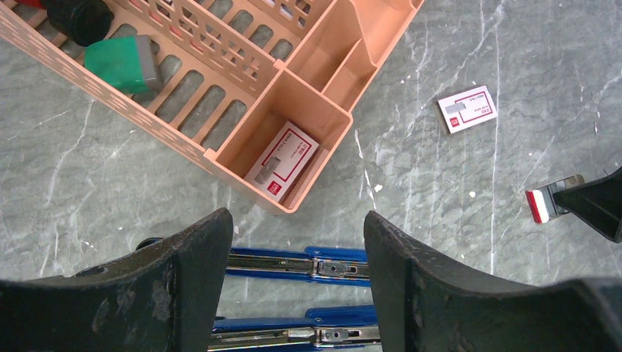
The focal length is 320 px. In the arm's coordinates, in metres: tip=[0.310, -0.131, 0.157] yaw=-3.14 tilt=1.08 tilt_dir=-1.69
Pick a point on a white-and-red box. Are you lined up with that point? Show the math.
White-and-red box: at (286, 157)
Spot straight below the gripper: (266, 224)
Offset right in the picture ≈ 0.013 m
Offset up in the picture ≈ 0.060 m
Picture right, in the arm's axes = (cos(yaw), sin(yaw)) = (cos(-3.14), sin(-3.14)) = (-1.000, -0.002)
Picture up, in the arm's axes = (-sin(yaw), cos(yaw)) = (0.002, -1.000)
Move = offset right × picture right + offset up × picture up = 0.013 × (-1.000, -0.002) + 0.060 × (0.002, -1.000) = (-0.013, -0.060) m
Goal = tip + move = (0.310, -0.131) + (-0.013, -0.060) = (0.297, -0.191) m
Distance to move = √((-0.013)² + (-0.060)²) = 0.061 m
Lined up (within 0.02 m)? 0.061 ≥ 0.02, so no
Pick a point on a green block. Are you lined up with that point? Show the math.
Green block: at (119, 60)
Spot straight below the gripper: (266, 224)
Offset right in the picture ≈ -0.129 m
Offset up in the picture ≈ 0.128 m
Picture right, in the arm's axes = (cos(yaw), sin(yaw)) = (cos(-3.14), sin(-3.14)) = (-1.000, -0.002)
Picture up, in the arm's axes = (-sin(yaw), cos(yaw)) = (0.002, -1.000)
Move = offset right × picture right + offset up × picture up = -0.129 × (-1.000, -0.002) + 0.128 × (0.002, -1.000) = (0.129, -0.128) m
Goal = tip + move = (0.310, -0.131) + (0.129, -0.128) = (0.439, -0.259) m
Distance to move = √(0.129² + (-0.128)²) = 0.182 m
Lined up (within 0.02 m)? 0.182 ≥ 0.02, so no
